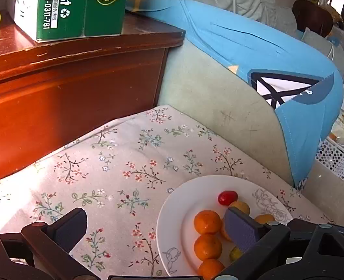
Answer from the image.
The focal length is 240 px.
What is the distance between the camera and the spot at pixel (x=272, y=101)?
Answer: Roughly 35.6 centimetres from the viewpoint.
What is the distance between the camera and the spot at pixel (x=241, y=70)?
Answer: Roughly 37.4 centimetres from the viewpoint.
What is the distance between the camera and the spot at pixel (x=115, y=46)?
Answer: Roughly 31.2 centimetres from the viewpoint.
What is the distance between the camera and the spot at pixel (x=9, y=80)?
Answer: Roughly 22.8 centimetres from the viewpoint.
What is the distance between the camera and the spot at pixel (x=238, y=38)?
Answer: Roughly 35.9 centimetres from the viewpoint.
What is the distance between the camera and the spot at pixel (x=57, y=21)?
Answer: Roughly 22.3 centimetres from the viewpoint.
